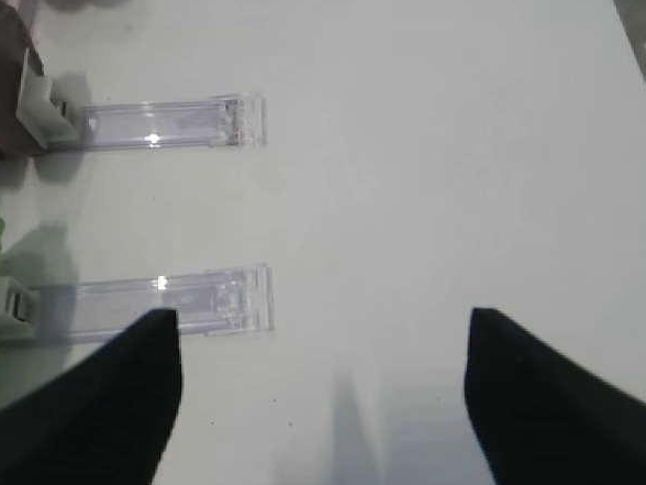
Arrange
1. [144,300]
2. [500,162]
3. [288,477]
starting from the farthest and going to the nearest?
[500,162] > [144,300] > [288,477]

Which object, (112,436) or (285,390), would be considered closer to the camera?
(112,436)

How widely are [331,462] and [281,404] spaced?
0.126ft

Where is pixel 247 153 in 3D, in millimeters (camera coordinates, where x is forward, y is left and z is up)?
(352, 50, 59)

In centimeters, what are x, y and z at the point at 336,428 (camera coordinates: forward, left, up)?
(28.4, -0.7, -9.7)

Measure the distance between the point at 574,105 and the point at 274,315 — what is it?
10.04 inches

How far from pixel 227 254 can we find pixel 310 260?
0.050m

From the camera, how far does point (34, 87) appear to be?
316mm

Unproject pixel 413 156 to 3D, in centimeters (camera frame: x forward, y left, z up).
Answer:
(35.5, -6.0, 5.7)

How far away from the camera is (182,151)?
351 millimetres

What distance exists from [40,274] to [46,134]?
0.089 metres

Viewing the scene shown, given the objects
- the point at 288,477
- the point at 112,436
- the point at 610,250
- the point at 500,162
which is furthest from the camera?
the point at 500,162

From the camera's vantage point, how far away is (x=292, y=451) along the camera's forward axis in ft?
0.914

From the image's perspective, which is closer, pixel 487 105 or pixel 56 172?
pixel 56 172

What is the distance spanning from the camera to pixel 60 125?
13.10 inches

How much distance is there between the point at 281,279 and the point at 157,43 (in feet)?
0.666

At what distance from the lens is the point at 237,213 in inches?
13.15

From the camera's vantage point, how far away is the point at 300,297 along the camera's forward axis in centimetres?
31.3

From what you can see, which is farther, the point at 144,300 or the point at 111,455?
the point at 144,300

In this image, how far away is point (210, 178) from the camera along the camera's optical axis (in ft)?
1.127

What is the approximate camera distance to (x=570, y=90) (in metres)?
0.381

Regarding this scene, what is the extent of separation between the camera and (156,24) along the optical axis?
0.393 m

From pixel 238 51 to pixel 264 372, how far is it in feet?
0.756
